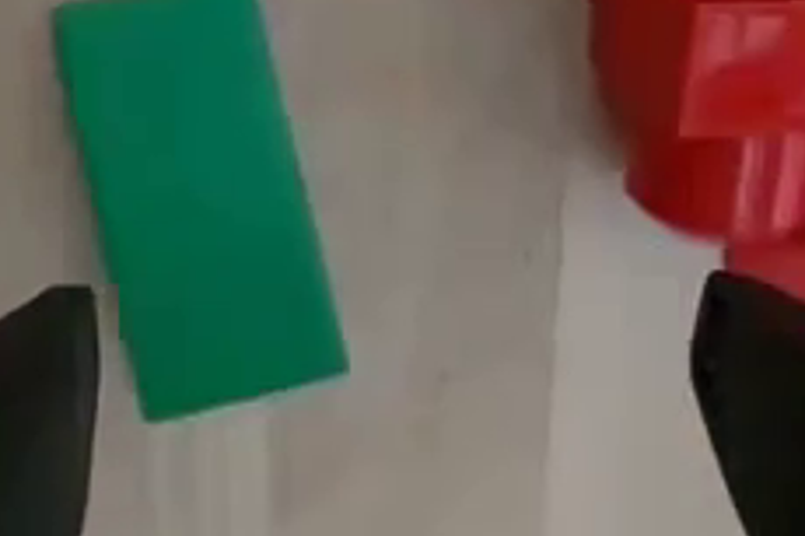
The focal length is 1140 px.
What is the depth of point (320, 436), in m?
0.187
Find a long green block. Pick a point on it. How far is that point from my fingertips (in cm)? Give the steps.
Where the fingertips would meet: pixel (398, 328), depth ≈ 10.9 cm
Long green block: pixel (194, 187), depth ≈ 15.2 cm
Forward = object depth - fingertip depth = 15.2 - 10.9 = 4.3 cm
Right of the fingertips ≈ -2.3 cm
Down from the fingertips ≈ -1.1 cm
Straight-line distance = √(forward² + right² + down²) = √(4.3² + (-2.3)² + (-1.1)²) = 5.0 cm
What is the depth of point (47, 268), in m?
0.174
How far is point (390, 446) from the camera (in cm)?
18.9
